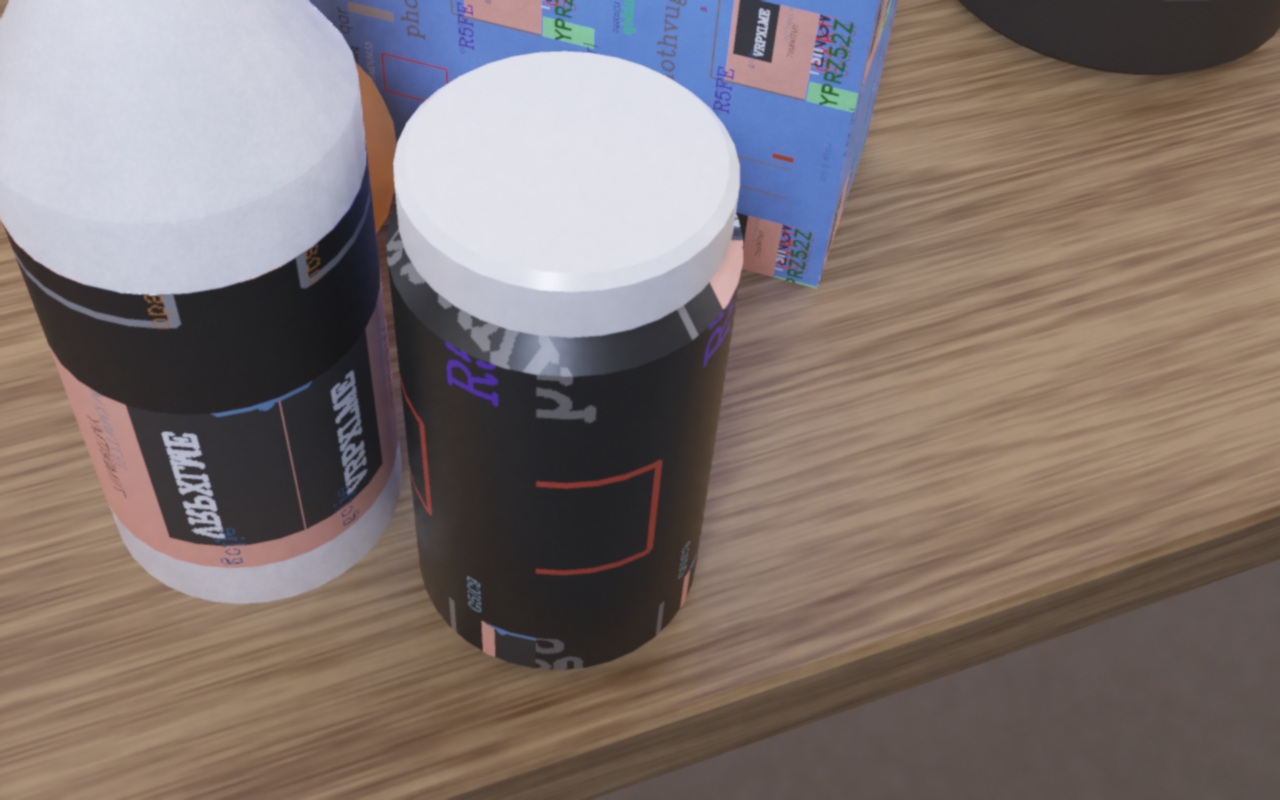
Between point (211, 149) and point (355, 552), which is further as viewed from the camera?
point (355, 552)

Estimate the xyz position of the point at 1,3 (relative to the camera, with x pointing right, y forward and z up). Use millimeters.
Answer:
(-196, 472, 122)

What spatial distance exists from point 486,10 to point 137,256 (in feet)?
0.482

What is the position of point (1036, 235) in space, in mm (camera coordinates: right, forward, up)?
(112, 434, 46)

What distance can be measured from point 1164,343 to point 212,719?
259mm

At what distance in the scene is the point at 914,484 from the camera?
14.85 inches

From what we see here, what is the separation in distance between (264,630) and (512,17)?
158 millimetres

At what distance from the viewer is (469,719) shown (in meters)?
0.331

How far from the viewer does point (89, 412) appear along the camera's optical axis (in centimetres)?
30.4

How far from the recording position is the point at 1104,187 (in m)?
0.448

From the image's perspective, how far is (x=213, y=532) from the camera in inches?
12.73

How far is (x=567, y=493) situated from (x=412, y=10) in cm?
16.1

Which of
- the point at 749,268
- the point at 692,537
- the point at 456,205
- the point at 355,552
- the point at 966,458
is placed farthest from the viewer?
the point at 749,268

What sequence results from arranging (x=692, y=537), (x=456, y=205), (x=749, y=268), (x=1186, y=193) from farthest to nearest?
1. (x=1186, y=193)
2. (x=749, y=268)
3. (x=692, y=537)
4. (x=456, y=205)

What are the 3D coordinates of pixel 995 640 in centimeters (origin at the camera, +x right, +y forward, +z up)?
(8.6, 37.1, -5.8)

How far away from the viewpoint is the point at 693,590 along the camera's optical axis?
35.5 centimetres

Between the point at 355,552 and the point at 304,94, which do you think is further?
the point at 355,552

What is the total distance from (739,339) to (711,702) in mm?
106

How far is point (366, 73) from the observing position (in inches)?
16.00

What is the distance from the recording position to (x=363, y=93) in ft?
1.237

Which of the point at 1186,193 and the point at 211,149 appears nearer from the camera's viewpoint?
the point at 211,149

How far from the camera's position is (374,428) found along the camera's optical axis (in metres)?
0.331
